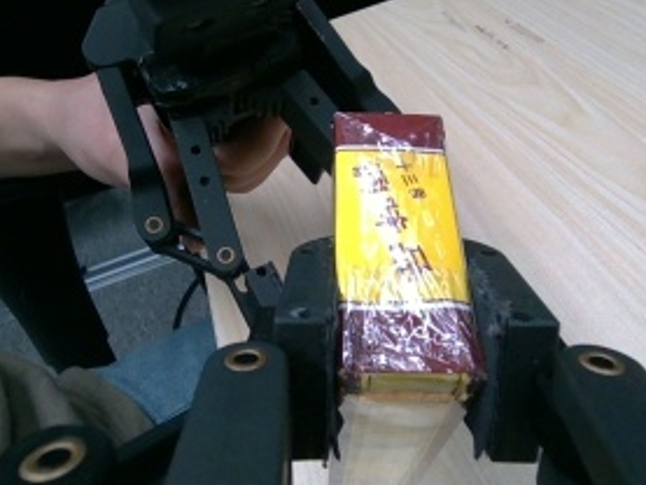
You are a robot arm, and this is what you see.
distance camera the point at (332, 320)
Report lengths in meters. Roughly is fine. ~0.08 m
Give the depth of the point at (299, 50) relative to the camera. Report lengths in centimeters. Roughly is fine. ~17 cm
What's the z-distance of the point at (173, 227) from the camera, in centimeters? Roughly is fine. ~16 cm
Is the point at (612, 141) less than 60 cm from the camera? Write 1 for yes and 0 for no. 1
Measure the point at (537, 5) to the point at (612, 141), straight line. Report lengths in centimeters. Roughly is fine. ~20 cm
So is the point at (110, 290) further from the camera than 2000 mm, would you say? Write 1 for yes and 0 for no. 0
